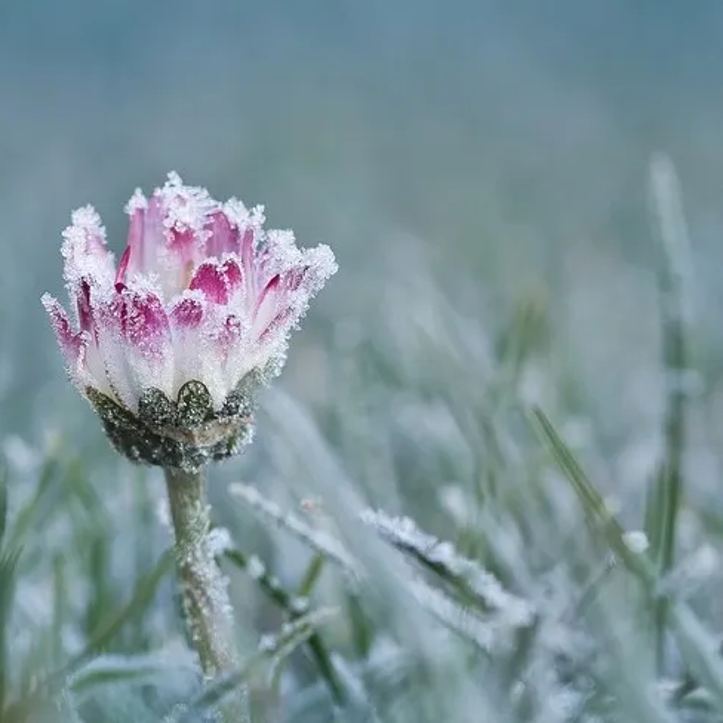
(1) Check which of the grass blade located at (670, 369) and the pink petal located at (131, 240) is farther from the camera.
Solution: the grass blade
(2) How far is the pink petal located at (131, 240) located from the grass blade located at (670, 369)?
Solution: 4.2cm
